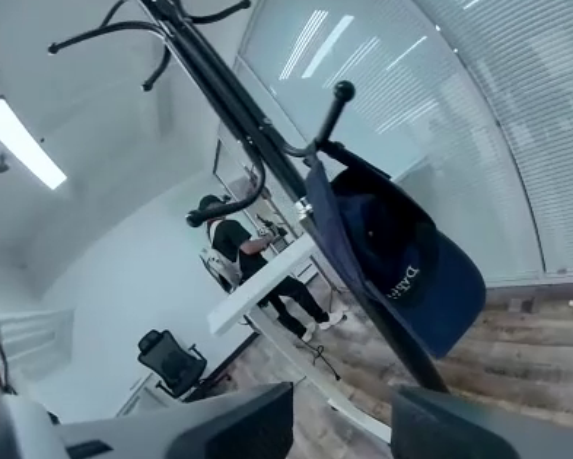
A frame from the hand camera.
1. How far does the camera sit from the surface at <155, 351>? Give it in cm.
230 cm.
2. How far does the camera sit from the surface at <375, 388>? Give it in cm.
92 cm.
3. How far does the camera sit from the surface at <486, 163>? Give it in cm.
75 cm.
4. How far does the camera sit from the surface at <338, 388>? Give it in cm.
110 cm.
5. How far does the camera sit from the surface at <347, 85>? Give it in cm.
20 cm.
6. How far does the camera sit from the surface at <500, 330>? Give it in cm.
65 cm.
